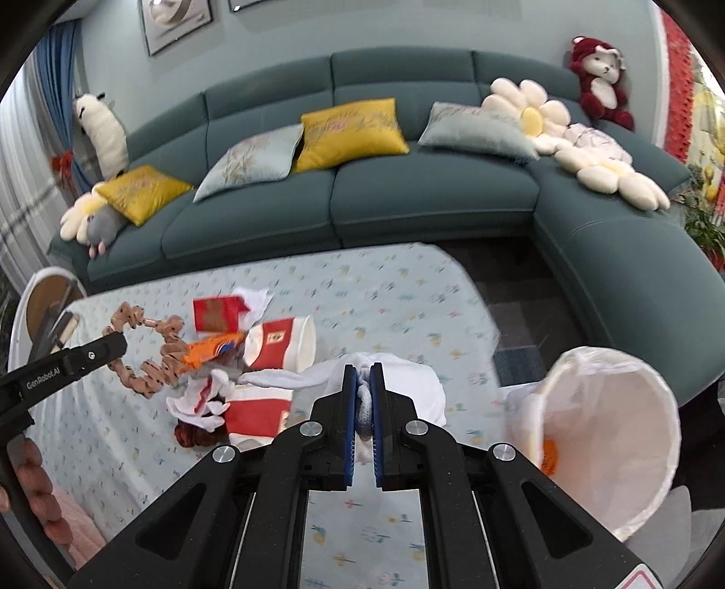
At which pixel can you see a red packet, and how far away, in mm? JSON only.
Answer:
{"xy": [215, 313], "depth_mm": 378}

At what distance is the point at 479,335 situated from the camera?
0.343 meters

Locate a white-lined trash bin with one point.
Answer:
(606, 435)

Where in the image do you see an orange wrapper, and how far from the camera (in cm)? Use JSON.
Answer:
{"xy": [213, 349], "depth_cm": 30.0}

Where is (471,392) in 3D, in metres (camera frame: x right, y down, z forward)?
(0.121, 0.099, 0.292)

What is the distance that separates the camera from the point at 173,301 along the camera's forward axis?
0.481 meters

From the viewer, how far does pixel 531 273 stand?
100.7 centimetres

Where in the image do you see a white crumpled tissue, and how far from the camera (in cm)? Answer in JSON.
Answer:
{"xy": [398, 375], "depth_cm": 13.4}

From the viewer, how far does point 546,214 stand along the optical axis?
715 mm

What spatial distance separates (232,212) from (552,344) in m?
1.170

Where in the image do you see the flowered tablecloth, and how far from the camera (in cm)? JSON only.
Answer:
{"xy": [407, 295], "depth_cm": 40.8}

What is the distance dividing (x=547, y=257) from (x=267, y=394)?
0.909m

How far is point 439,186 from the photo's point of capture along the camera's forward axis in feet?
2.589

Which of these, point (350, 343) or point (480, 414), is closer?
point (480, 414)

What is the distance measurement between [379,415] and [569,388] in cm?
34.1

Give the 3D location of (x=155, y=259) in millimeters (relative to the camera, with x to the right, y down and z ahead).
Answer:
(-846, -184, 901)

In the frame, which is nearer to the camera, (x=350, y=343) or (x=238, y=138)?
(x=350, y=343)

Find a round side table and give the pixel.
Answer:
(45, 295)

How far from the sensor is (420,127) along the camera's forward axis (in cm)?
106.1

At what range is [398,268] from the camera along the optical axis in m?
0.453

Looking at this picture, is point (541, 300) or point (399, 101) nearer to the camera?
point (541, 300)

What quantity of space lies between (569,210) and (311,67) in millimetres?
1290

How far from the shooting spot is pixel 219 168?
3.013 ft
